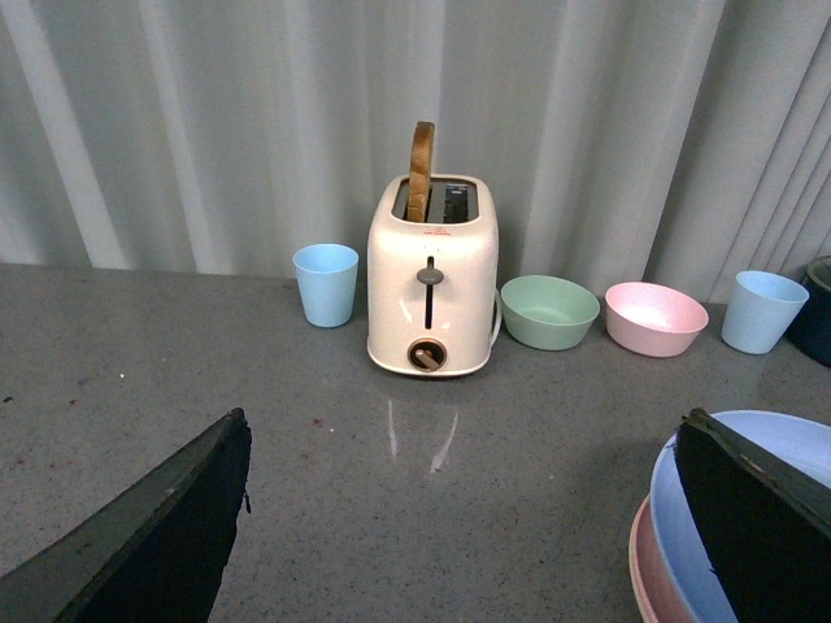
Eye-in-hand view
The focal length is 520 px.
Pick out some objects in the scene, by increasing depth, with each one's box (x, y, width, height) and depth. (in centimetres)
pink plate: [628, 496, 65, 127], 32.5 cm
cream toaster: [367, 171, 134, 205], 49.6 cm
light blue cup: [293, 244, 65, 83], 59.2 cm
light blue cup: [722, 271, 87, 83], 59.6 cm
pink bowl: [605, 282, 104, 75], 67.1 cm
green bowl: [501, 275, 99, 75], 68.2 cm

